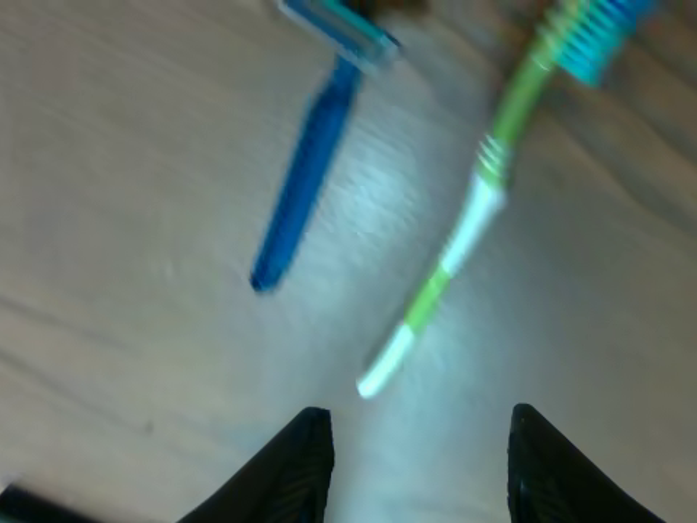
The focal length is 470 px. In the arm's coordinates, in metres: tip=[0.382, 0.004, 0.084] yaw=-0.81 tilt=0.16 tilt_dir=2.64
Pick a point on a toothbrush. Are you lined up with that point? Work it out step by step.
Toothbrush: pixel (463, 249)
Going straight down, the gripper lands at: (444, 232)
Offset right in the picture ≈ 0.009 m
Offset up in the picture ≈ -0.001 m
Picture right, in the arm's axes = (cos(yaw), sin(yaw)) = (cos(-0.81), sin(-0.81)) = (0.689, -0.724)
Picture up, in the arm's axes = (-sin(yaw), cos(yaw)) = (0.724, 0.689)
Move = offset right × picture right + offset up × picture up = 0.009 × (0.689, -0.724) + (-0.001) × (0.724, 0.689) = (0.005, -0.007) m
Goal = tip + move = (0.382, 0.004) + (0.005, -0.007) = (0.387, -0.003) m
Distance to move = √(0.005² + (-0.007)²) = 0.009 m
Lined up (within 0.02 m)? 0.009 < 0.02, so yes
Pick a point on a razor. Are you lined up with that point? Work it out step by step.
Razor: pixel (308, 173)
Going straight down, the gripper lands at: (444, 232)
Offset right in the picture ≈ -0.050 m
Offset up in the picture ≈ 0.020 m
Picture right, in the arm's axes = (cos(yaw), sin(yaw)) = (cos(-0.81), sin(-0.81)) = (0.689, -0.724)
Picture up, in the arm's axes = (-sin(yaw), cos(yaw)) = (0.724, 0.689)
Move = offset right × picture right + offset up × picture up = -0.050 × (0.689, -0.724) + 0.020 × (0.724, 0.689) = (-0.020, 0.050) m
Goal = tip + move = (0.382, 0.004) + (-0.020, 0.050) = (0.362, 0.054) m
Distance to move = √((-0.020)² + 0.050²) = 0.054 m
Lined up (within 0.02 m)? 0.054 ≥ 0.02, so no
